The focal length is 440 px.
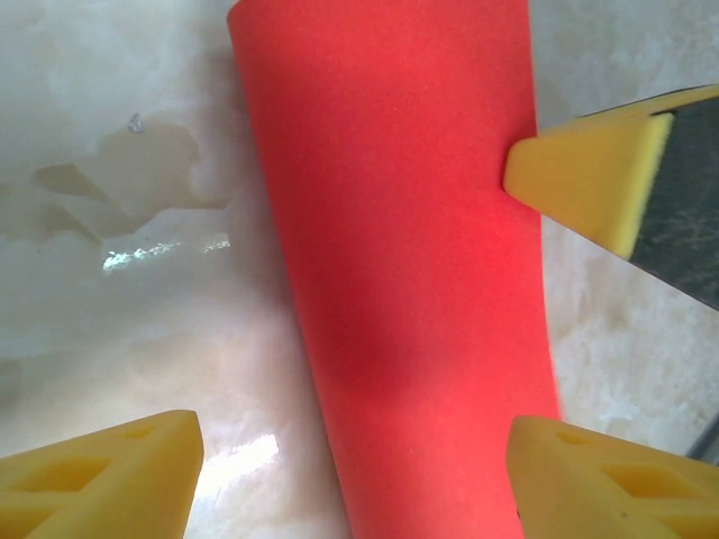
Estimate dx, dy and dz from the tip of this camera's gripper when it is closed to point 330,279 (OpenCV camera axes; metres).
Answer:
(-0.006, -0.033, 0.022)

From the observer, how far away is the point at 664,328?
1.053ft

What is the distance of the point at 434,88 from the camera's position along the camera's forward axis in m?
0.106

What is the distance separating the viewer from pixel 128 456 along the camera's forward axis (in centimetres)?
7.0

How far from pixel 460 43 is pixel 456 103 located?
0.046 ft

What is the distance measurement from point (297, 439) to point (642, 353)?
0.265 metres

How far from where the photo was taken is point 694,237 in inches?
3.88

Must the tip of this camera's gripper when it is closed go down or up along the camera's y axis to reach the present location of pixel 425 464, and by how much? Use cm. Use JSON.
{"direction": "down", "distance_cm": 2.1}

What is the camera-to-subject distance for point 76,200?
0.359 feet

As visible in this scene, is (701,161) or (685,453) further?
(685,453)

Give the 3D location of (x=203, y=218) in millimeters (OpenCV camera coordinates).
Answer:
(-43, -16, 127)

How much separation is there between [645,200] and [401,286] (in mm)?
59

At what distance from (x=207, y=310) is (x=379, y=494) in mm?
76

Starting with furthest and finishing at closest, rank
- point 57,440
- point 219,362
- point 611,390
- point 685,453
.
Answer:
point 685,453 → point 611,390 → point 219,362 → point 57,440

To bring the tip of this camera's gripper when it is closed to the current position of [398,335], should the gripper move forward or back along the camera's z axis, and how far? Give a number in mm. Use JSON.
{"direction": "forward", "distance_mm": 23}

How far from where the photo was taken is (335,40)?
0.100 meters

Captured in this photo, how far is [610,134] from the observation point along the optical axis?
0.312 feet

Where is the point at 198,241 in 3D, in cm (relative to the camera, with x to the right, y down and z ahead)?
(-4.4, -0.9, 12.7)

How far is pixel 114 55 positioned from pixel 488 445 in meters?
0.150

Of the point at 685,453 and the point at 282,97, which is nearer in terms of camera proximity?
the point at 282,97

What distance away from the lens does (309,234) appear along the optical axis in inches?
4.51

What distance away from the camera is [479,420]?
0.424ft

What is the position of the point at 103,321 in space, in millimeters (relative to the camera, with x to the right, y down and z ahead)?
(-65, 13, 114)

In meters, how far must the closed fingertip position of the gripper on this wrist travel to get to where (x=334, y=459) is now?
0.073

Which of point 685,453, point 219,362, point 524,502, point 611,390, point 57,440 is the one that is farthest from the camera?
point 685,453

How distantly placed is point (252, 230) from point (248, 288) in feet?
0.058

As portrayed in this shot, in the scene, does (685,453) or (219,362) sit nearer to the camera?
(219,362)
